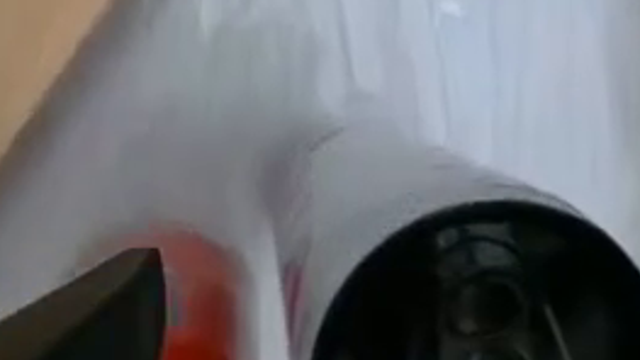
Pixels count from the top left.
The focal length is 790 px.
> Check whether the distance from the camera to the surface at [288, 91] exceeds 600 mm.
no
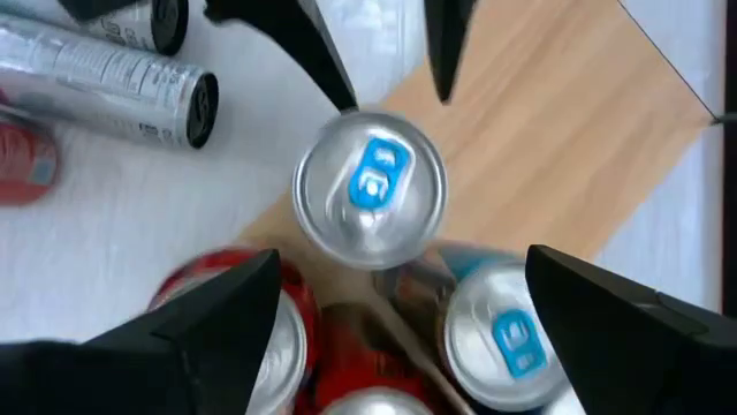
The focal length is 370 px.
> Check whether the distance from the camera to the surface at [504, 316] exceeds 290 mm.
no
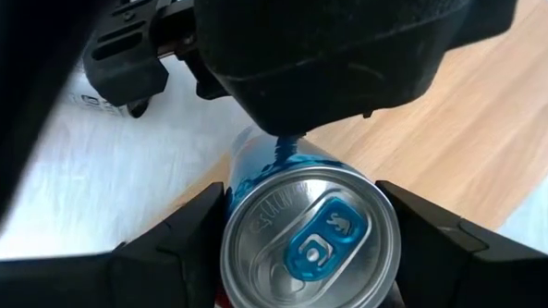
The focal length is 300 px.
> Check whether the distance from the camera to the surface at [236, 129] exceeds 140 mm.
yes
